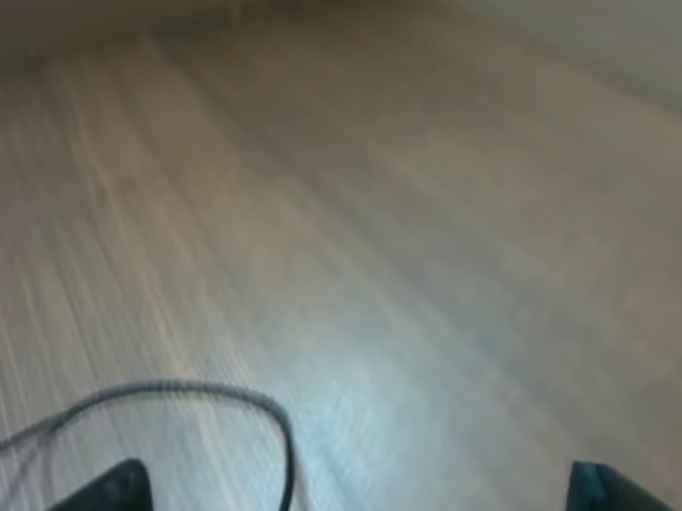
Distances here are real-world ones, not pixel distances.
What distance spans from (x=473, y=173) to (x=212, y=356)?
8.00 inches

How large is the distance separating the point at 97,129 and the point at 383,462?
1.165 ft

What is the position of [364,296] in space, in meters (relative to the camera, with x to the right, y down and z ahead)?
(0.012, 0.022, 0.326)

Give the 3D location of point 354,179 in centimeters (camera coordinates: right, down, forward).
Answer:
(0.9, -4.9, 40.7)

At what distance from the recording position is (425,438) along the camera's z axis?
10.29 inches

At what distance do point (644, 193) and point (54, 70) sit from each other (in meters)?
0.502

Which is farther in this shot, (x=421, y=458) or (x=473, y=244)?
(x=473, y=244)

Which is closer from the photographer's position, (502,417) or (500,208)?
(502,417)

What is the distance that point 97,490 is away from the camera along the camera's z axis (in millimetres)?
80

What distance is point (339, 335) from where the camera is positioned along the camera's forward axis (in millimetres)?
308

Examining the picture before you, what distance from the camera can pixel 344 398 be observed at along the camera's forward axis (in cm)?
28.0

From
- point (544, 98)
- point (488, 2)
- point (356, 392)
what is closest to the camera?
point (356, 392)

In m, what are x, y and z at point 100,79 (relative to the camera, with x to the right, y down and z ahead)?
(-0.207, -0.152, 0.547)

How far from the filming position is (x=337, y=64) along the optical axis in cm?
53.8

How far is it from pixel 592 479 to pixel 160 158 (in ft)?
1.330

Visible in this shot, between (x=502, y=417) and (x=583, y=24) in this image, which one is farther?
(x=583, y=24)

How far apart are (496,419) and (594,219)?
0.503 ft

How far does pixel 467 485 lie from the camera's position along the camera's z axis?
244 mm

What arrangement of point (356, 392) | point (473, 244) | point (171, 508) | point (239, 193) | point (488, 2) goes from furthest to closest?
point (488, 2) > point (239, 193) > point (473, 244) > point (356, 392) > point (171, 508)

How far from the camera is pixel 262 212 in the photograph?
38.8 centimetres

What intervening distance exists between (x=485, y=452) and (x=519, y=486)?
1.9 centimetres

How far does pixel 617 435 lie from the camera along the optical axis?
254mm

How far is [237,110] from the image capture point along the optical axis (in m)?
0.488
